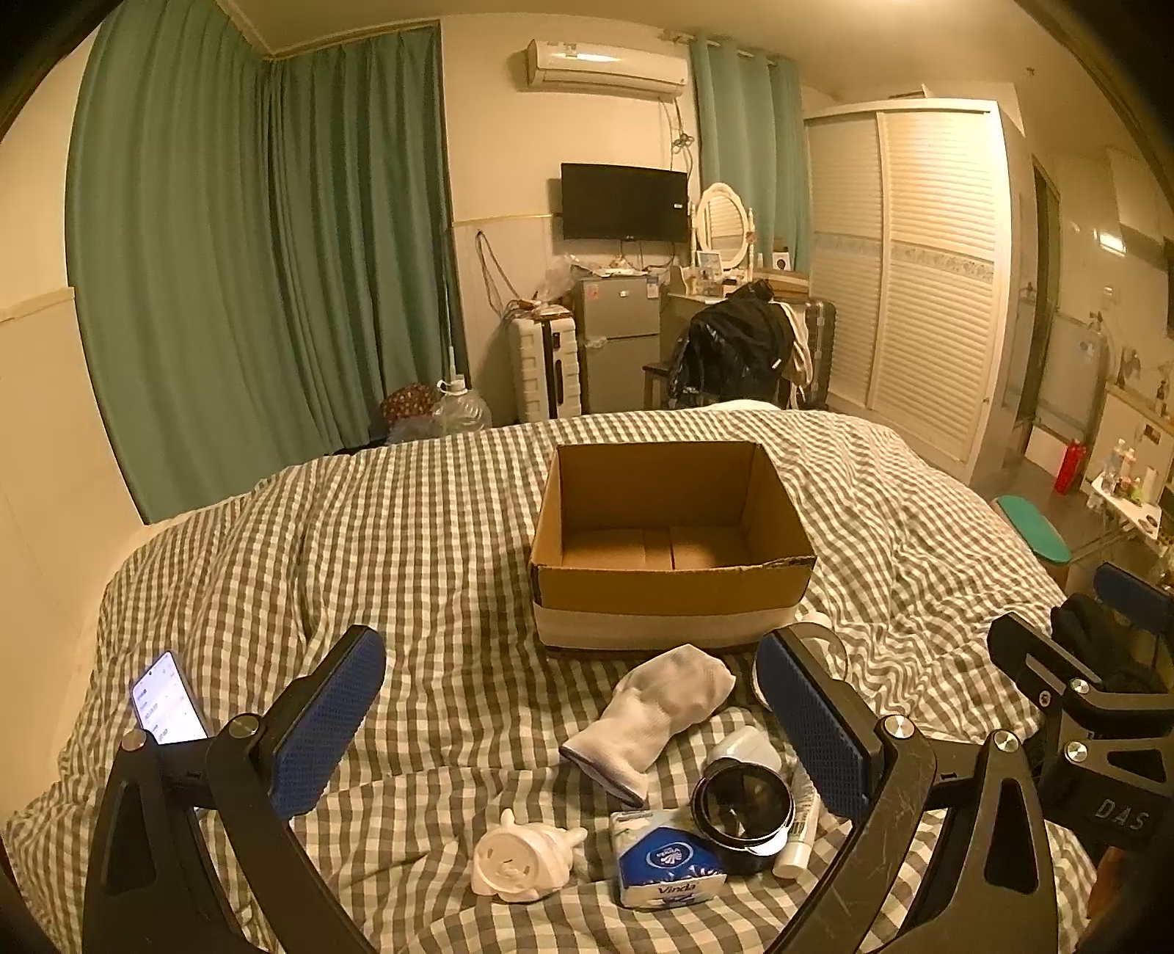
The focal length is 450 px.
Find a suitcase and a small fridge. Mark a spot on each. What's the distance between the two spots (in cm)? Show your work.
Suitcase: pixel (544, 349), depth ≈ 197.4 cm
Small fridge: pixel (617, 310), depth ≈ 202.7 cm
Gap in the image plane ≈ 41.5 cm
Depth gap = 202.7 - 197.4 = 5.3 cm
Total distance = √(gap in the image plane² + depth gap²) = √(41.5² + 5.3²) = 41.8 cm
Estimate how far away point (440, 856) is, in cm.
22.1
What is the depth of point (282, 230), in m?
1.613
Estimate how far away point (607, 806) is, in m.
0.251
